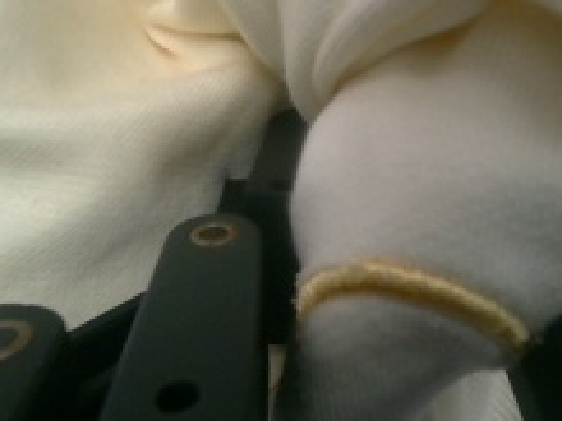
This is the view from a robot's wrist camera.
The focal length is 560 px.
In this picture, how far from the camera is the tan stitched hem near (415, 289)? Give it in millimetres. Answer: Approximately 65 millimetres.
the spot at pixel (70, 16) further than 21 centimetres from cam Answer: No.
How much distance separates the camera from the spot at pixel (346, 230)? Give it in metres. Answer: Approximately 0.071 metres.
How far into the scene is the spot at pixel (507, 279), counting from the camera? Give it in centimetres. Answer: Approximately 6.4 centimetres.
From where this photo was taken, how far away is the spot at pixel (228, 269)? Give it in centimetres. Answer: Approximately 7.4 centimetres.
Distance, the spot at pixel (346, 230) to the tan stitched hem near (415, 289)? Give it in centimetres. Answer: Approximately 1.2 centimetres.
